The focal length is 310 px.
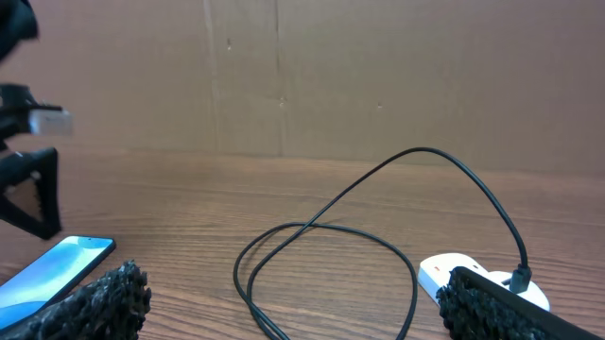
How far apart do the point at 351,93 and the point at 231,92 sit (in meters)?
0.24

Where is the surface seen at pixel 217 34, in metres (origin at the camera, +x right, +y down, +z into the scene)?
(-0.157, -0.259, 0.587)

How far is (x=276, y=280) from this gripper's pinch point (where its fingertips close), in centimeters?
26.5

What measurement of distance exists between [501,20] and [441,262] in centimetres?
41.0

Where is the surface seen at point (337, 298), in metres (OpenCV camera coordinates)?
(0.040, 0.135, 0.318)

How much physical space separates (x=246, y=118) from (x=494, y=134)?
478 millimetres

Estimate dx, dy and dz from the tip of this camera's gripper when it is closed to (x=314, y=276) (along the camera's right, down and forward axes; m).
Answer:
(0.017, 0.087, 0.253)

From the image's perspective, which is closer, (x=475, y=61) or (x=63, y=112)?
(x=63, y=112)

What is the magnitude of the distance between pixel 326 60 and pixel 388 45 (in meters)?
0.11

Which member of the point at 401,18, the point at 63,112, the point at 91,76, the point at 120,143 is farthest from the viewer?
the point at 120,143

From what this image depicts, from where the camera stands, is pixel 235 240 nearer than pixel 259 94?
Yes

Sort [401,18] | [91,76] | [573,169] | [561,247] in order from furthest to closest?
[91,76], [573,169], [401,18], [561,247]

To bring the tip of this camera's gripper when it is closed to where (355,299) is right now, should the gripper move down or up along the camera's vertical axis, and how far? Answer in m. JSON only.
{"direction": "down", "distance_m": 0.101}

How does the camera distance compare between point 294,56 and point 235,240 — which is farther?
point 294,56

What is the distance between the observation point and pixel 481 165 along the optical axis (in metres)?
0.58

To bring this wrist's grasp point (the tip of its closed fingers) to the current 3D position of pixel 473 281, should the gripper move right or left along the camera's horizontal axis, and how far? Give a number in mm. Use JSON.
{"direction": "right", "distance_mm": 47}

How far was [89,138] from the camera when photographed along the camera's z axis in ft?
2.46

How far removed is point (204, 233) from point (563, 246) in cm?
46.4

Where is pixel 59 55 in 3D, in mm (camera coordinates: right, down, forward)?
(-536, -254, 677)

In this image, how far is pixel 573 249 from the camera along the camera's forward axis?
0.37 metres

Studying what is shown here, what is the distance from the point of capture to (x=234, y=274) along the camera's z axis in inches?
13.33

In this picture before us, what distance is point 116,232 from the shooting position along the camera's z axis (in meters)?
0.43

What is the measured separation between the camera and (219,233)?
0.42m

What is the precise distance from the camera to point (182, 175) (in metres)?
0.59

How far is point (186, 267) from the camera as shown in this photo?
0.36m

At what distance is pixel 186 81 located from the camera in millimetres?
639

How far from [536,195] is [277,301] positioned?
1.494 feet
